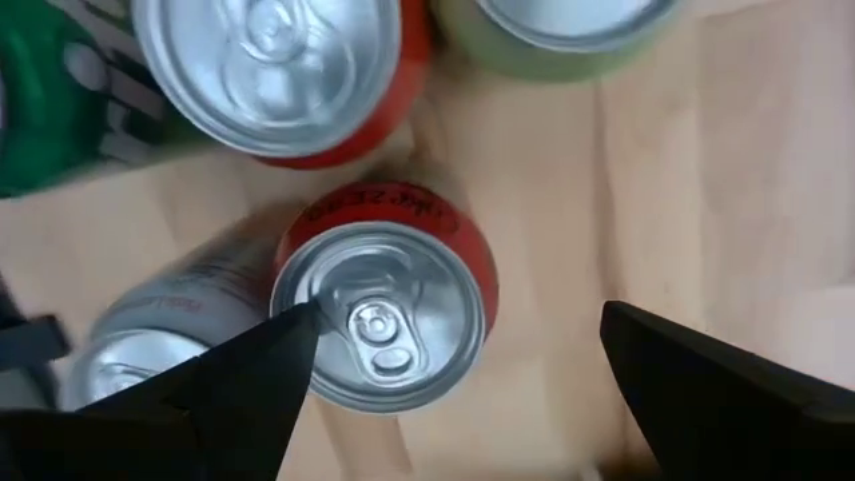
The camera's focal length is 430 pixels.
Should a rope on the green can at <54, 100> be pulled leftwards to centre it in the frame?

No.

Knock the pale can at <568, 27> into the red can at <385, 310>: which way does the red can at <385, 310> go on camera, right or left?

Left.

Poking the red can at <385, 310> so it drifts away from the green can at <54, 100>: left or right side, as the camera sees it?

Left.

For the silver can at <147, 350> to have a smaller x coordinate than the pale can at <568, 27>, which way must the x-axis increase across the image: right or left?

Right.

Pushing a blind up over this picture from the bottom, which disappears first: the silver can at <147, 350> or the pale can at <568, 27>?

The silver can.

